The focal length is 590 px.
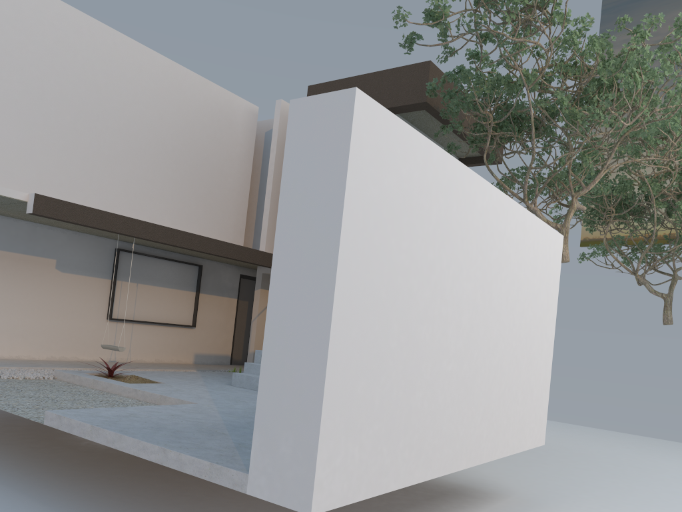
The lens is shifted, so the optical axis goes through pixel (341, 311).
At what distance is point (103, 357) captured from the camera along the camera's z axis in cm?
1049

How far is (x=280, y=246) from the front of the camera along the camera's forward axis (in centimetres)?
348

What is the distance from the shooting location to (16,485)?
5.21 metres

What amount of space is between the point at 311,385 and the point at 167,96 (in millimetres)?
9701

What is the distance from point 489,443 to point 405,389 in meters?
1.71

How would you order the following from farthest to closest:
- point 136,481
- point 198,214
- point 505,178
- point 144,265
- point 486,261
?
point 198,214, point 144,265, point 505,178, point 136,481, point 486,261

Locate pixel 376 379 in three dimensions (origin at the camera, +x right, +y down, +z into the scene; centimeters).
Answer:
(22, 42, 362)

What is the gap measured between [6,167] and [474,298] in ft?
25.5

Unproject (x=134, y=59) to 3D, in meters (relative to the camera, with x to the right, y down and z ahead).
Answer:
(-3.72, -4.56, 10.62)

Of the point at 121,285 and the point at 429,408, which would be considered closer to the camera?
the point at 429,408

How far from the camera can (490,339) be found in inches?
200

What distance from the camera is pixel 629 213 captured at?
14.4 metres

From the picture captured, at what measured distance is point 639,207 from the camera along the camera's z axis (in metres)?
13.9

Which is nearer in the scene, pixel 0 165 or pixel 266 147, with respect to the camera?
pixel 0 165

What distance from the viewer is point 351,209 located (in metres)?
3.30

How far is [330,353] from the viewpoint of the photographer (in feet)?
10.6

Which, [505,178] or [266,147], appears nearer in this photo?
[505,178]

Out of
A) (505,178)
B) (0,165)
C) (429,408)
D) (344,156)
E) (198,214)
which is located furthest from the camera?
(198,214)

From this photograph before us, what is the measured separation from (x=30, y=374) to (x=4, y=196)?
229 centimetres

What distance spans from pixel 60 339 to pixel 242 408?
17.2 feet

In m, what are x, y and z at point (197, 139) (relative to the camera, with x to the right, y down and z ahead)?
(-2.90, -3.47, 11.87)

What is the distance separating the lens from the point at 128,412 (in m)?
5.15

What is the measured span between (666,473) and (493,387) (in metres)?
5.83
